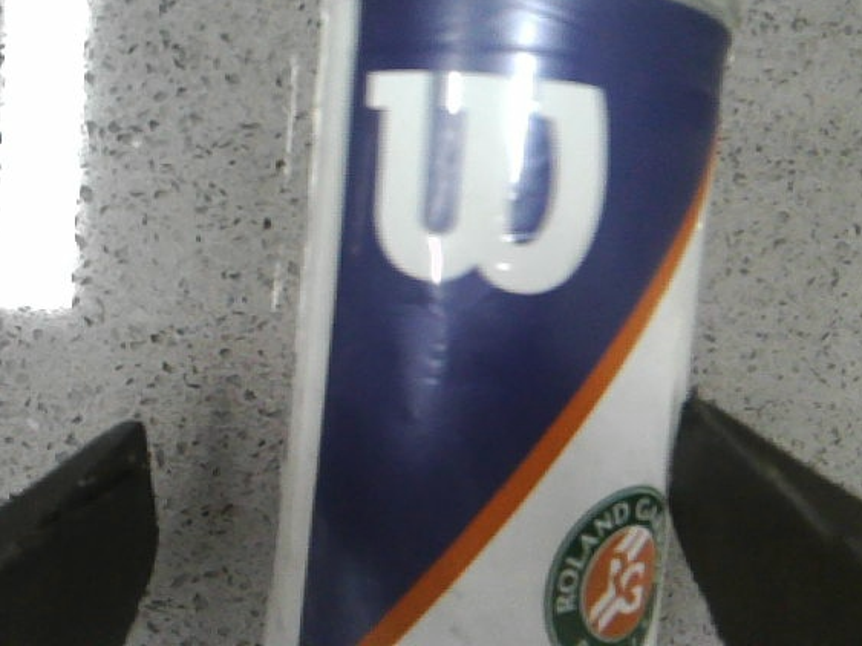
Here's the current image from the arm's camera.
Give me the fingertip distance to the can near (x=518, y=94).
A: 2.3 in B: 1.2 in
A: 2.3 in
